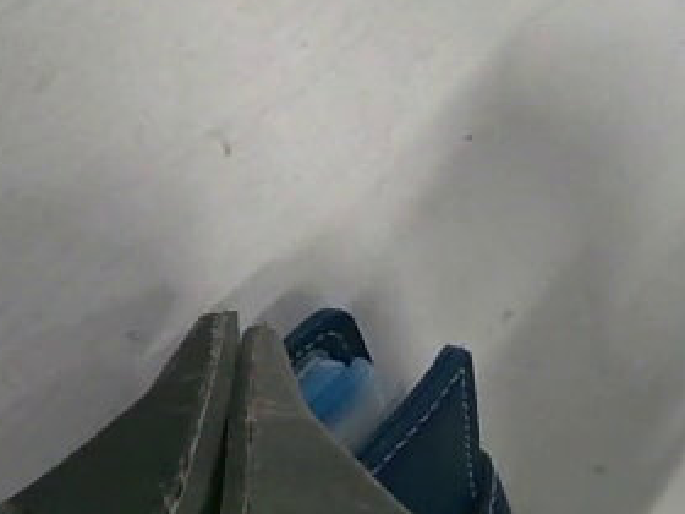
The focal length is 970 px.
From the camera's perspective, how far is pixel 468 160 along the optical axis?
20.6cm

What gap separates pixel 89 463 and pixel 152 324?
0.266 feet

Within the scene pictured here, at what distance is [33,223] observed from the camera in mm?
154

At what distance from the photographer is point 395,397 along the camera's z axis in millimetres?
202

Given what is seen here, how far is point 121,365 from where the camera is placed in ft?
0.546

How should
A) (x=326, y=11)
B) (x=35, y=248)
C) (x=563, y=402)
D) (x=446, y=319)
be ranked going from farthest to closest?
(x=563, y=402) → (x=446, y=319) → (x=326, y=11) → (x=35, y=248)

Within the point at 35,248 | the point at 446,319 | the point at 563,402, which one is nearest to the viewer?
the point at 35,248

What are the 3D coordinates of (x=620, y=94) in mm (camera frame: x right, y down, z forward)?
(65, -38, 230)

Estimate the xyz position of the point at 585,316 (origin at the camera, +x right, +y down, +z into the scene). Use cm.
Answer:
(5.7, 1.4, 23.3)

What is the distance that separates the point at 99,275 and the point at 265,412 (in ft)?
0.224

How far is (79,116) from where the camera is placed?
15.6 centimetres

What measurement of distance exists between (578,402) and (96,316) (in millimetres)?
125

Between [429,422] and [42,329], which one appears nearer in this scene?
[42,329]

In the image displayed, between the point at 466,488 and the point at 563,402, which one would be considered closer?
the point at 466,488

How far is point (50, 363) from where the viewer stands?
159 mm

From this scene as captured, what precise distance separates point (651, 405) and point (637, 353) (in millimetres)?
16

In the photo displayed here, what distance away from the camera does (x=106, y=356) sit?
0.540ft

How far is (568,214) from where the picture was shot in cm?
22.5

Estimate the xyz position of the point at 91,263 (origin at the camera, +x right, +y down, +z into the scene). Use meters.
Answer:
(-0.043, 0.001, 0.161)

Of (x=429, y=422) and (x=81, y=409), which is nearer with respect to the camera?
(x=81, y=409)

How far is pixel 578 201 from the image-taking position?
227 millimetres

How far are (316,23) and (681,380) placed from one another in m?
0.142
